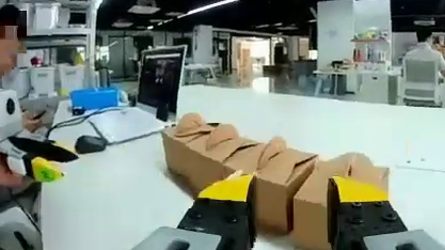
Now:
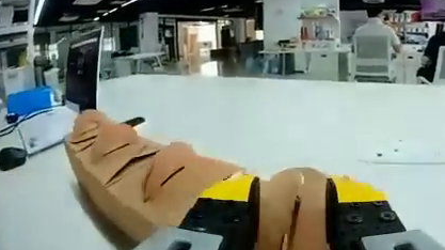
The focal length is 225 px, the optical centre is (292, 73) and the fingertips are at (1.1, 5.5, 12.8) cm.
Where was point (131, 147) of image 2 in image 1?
[235, 141]
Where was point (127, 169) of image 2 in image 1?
[237, 153]
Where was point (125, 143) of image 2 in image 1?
[228, 137]
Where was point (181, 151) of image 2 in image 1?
[280, 141]
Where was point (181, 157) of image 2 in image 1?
[279, 145]
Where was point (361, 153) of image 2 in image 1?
[391, 160]
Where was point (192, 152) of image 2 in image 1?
[285, 144]
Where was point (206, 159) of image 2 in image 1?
[293, 150]
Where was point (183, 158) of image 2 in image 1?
[280, 147]
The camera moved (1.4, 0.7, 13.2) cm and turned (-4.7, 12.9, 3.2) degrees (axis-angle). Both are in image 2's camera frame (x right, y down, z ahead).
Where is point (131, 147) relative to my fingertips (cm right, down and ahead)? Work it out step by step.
In image 1: (235, 141)
Lens distortion: too large to triangulate
Depth by eye ≈ 18.8 cm
Right of the camera ≈ -17.3 cm
Down from the camera ≈ 8.1 cm
From the fingertips = (right, down, depth) - fingertips = (-17.3, 8.1, 18.8) - (1.1, 5.5, 12.8) = (-18.4, 2.6, 6.0) cm
If I closed now, would that point be between the fingertips? no
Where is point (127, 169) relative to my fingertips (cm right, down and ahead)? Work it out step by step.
In image 1: (237, 153)
Lens distortion: too large to triangulate
Depth by eye ≈ 15.3 cm
Right of the camera ≈ -15.3 cm
Down from the camera ≈ 8.9 cm
From the fingertips = (right, down, depth) - fingertips = (-15.3, 8.9, 15.3) - (1.1, 5.5, 12.8) = (-16.4, 3.4, 2.5) cm
If I closed now, would that point be between the fingertips? no
